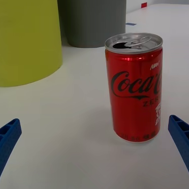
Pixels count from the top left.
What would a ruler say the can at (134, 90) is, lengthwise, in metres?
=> 0.109 m.
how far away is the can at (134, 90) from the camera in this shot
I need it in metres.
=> 0.175 m.
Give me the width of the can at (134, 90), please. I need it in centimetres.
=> 4.9 cm.
